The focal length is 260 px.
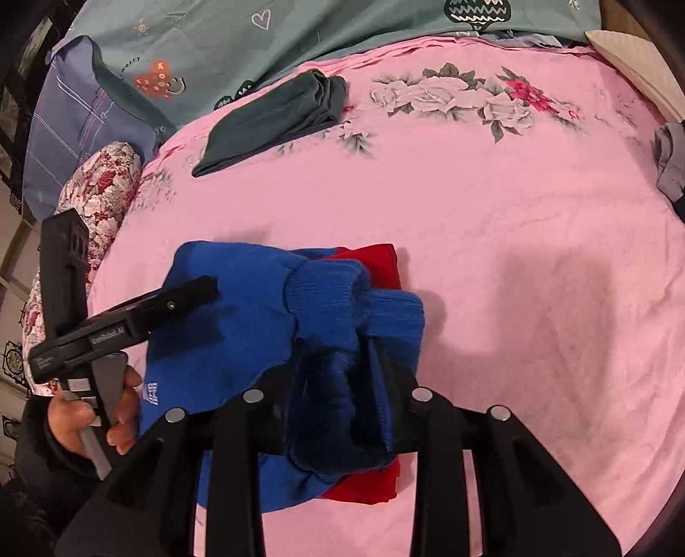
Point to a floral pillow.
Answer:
(99, 193)

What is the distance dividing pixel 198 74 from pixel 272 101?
0.322 meters

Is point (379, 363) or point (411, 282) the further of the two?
point (411, 282)

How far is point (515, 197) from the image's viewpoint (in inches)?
6.30

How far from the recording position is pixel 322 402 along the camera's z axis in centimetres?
10.3

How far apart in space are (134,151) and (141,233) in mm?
407

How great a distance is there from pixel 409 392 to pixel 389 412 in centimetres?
1.1

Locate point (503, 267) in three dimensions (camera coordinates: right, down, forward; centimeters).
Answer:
(10.3, -0.8, 14.3)

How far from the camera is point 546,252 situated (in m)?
0.134

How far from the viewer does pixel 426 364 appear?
0.445ft

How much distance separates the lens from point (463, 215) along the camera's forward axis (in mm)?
170

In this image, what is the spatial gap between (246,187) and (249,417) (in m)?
0.292

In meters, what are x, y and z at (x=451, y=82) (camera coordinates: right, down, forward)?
(0.148, -0.260, 0.252)

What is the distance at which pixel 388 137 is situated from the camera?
240 mm

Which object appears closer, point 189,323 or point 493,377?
point 493,377

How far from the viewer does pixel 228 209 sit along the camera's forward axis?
0.292 meters

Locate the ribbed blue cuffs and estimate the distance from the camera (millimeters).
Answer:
(355, 309), 119 millimeters

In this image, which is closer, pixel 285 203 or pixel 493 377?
pixel 493 377

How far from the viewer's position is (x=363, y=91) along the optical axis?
0.303 metres
